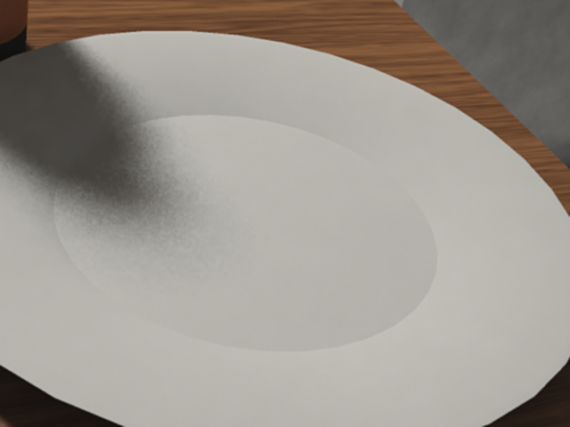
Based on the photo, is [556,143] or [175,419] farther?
[556,143]

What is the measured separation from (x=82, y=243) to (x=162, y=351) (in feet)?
0.191

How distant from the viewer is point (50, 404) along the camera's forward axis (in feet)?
0.919

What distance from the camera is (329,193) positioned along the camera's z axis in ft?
1.244

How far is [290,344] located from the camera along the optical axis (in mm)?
310

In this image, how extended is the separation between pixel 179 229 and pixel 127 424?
99 millimetres

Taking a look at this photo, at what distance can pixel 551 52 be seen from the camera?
1.596 m

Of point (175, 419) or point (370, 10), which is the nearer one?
point (175, 419)

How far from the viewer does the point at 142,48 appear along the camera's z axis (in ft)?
1.388

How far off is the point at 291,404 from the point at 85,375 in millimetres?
56

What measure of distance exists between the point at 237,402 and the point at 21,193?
0.113 meters

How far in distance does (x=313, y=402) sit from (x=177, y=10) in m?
0.263

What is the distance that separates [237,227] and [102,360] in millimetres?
88

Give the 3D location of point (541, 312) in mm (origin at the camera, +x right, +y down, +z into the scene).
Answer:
(82, 32, 329)

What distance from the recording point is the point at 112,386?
10.63 inches

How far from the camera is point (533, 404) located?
31.5cm

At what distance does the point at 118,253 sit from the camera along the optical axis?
33.0 cm

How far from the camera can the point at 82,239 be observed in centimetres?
33.2

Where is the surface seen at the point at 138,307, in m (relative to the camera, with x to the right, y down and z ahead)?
(-0.044, 0.028, 0.311)

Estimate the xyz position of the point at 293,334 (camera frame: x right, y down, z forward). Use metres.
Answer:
(0.003, 0.037, 0.313)

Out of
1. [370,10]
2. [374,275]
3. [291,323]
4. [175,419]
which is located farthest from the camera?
[370,10]

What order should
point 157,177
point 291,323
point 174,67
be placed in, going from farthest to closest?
point 174,67
point 157,177
point 291,323

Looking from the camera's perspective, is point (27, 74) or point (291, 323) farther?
point (27, 74)
